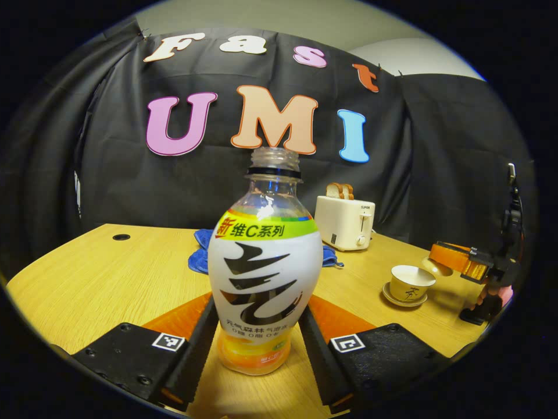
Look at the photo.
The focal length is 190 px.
depth of the spot at pixel (x=128, y=216): 57.0 centimetres.
the spot at pixel (x=136, y=102) depth value: 50.5 centimetres.
nearer item, the spot at pixel (x=358, y=209) vs the spot at pixel (x=393, y=281): The spot at pixel (x=393, y=281).
farther one between the spot at pixel (x=327, y=131) and the spot at pixel (x=199, y=280): The spot at pixel (x=327, y=131).
depth of the spot at pixel (x=236, y=91): 61.9 centimetres.
